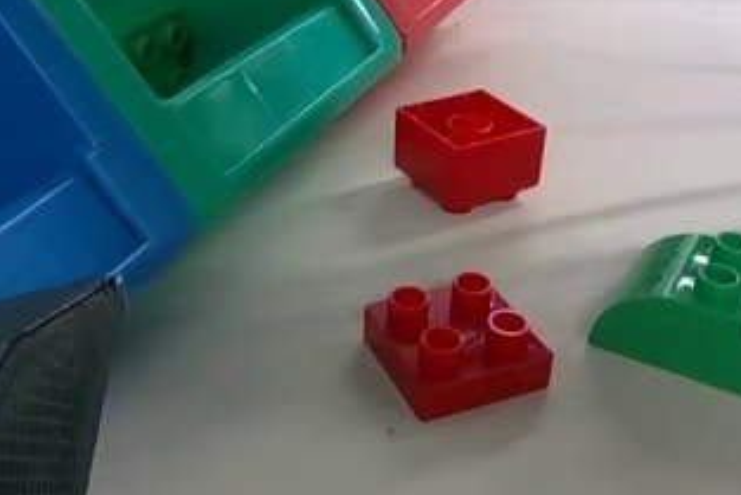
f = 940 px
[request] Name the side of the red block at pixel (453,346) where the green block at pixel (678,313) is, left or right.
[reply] right
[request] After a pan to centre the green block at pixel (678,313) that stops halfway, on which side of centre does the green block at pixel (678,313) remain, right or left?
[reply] right
